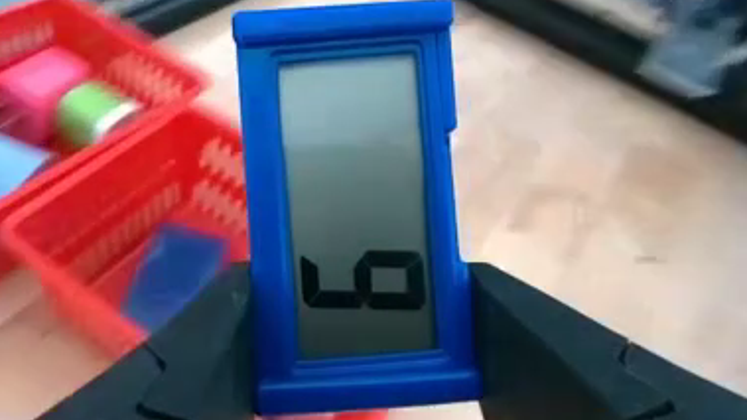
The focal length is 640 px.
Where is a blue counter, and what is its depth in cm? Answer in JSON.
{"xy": [351, 198], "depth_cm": 9.9}
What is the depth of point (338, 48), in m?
0.10
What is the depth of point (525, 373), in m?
0.08
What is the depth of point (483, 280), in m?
0.10
